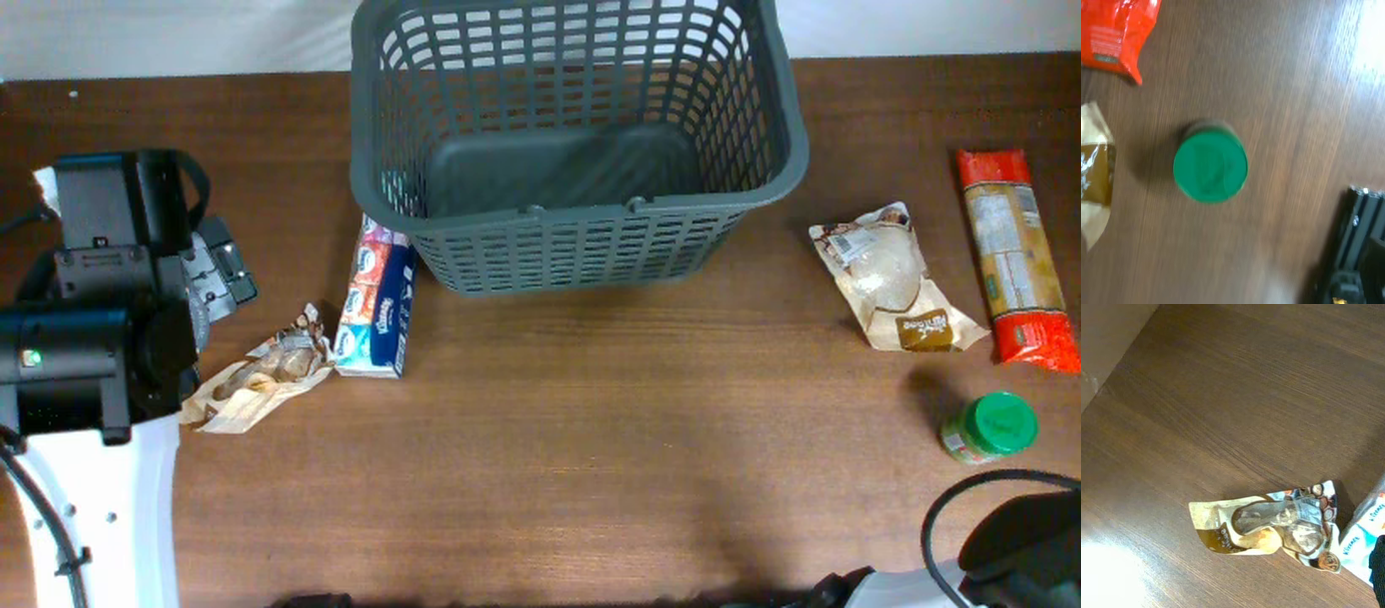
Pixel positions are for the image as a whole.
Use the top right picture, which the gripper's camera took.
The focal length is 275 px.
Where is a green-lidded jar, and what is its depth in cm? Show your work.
Pixel: (1209, 165)
Opposite edges: (1174, 161), (1247, 161)
Apparent span = 1247 - 1174 = 73 px
Real span ≈ 6.4 cm
Depth = focal length × real span / apparent span = 275 × 6.4 / 73 = 24.1 cm
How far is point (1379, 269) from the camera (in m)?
0.078
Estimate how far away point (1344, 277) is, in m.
0.353
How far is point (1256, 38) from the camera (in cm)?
29.3
